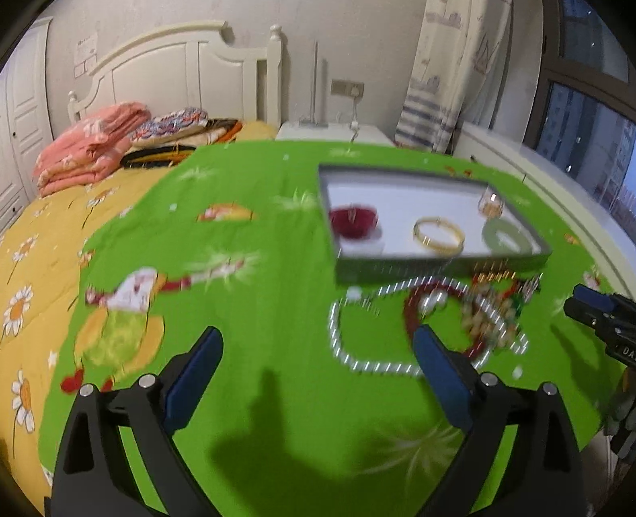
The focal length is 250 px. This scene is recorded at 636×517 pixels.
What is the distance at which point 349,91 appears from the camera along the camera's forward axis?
1.113 m

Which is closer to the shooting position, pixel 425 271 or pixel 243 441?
pixel 243 441

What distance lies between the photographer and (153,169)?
0.791 metres

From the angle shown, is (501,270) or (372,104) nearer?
(501,270)

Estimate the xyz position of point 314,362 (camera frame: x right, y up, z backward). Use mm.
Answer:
(-2, -69, -154)

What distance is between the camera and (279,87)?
3.467 feet

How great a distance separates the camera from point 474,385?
64 mm

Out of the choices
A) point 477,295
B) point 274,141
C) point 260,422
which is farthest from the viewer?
point 274,141

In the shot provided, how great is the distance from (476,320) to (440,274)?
2.17 inches

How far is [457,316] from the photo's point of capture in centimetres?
18.3

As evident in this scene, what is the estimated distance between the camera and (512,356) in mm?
151

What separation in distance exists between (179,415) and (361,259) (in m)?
0.152

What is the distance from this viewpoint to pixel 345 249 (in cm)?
23.0

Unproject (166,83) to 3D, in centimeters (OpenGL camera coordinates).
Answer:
(-85.0, 98.7, -93.1)

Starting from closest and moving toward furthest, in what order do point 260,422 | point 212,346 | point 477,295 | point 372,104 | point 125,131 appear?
point 212,346, point 260,422, point 477,295, point 125,131, point 372,104

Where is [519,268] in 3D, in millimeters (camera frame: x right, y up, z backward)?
(237, -10, -221)

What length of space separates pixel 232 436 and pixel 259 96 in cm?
139.9

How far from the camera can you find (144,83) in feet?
2.921

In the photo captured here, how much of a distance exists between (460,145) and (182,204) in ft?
3.118

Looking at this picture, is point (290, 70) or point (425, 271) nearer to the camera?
point (425, 271)

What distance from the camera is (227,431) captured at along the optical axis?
0.115 m

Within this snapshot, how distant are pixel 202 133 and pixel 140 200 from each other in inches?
31.42

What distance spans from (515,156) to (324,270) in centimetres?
69.4
